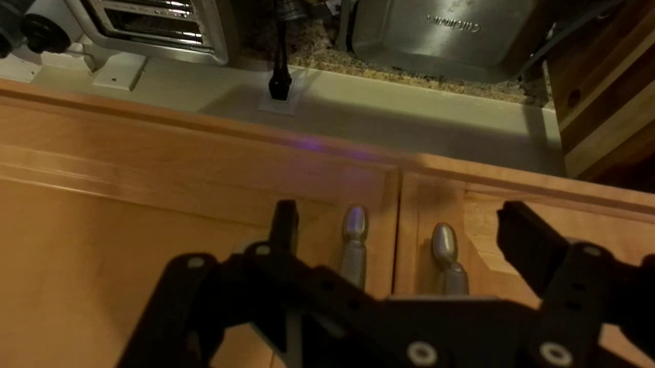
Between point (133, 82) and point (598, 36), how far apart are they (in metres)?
0.77

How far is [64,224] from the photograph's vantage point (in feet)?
0.73

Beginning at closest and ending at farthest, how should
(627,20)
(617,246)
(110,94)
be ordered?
1. (617,246)
2. (627,20)
3. (110,94)

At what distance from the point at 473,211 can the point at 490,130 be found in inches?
20.05

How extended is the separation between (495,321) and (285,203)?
0.09 metres

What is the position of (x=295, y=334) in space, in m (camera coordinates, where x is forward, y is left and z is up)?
(0.100, 0.009, -0.040)

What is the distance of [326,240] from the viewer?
0.719 feet

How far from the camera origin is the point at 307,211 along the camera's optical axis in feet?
0.74

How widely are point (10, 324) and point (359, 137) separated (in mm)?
538

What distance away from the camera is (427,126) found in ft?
2.25

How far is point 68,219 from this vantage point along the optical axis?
22.5cm

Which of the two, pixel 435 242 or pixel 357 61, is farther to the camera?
pixel 357 61

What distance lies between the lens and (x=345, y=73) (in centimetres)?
72.9

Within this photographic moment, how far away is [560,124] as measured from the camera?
624 millimetres

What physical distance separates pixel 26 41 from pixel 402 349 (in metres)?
0.82

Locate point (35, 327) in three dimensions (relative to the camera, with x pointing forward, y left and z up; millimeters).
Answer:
(198, 155, -76)

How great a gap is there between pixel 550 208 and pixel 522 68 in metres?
0.46

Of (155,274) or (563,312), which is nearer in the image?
(563,312)

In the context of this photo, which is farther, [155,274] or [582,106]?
[582,106]

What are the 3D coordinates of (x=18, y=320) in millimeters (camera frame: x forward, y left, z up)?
(200, 166, -73)

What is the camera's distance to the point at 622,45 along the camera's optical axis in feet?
1.67

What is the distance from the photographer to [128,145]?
9.49 inches

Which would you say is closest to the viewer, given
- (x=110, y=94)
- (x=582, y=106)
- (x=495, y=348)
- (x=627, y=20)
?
(x=495, y=348)
